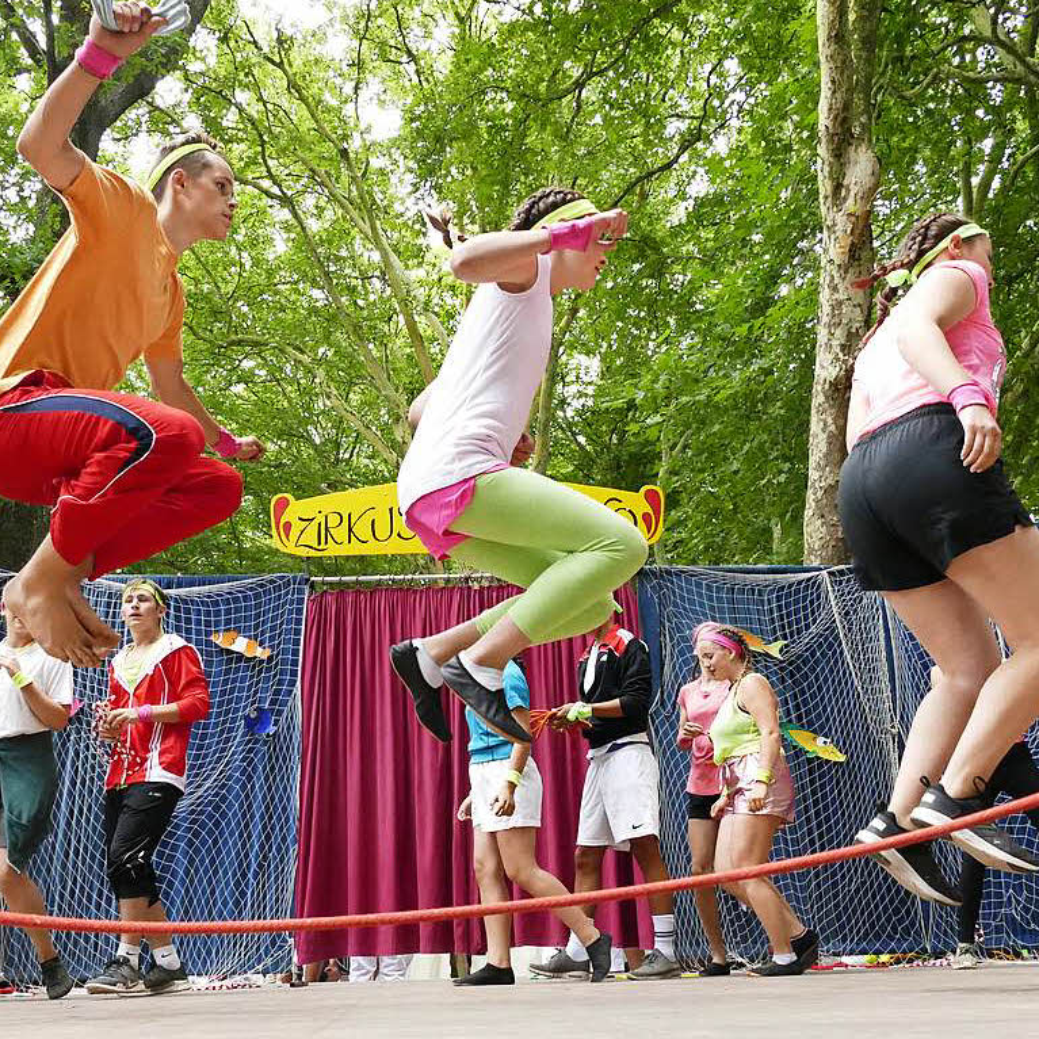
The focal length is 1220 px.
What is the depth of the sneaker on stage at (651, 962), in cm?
691.0
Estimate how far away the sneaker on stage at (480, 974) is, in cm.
596.5
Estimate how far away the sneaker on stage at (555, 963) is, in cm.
709.0
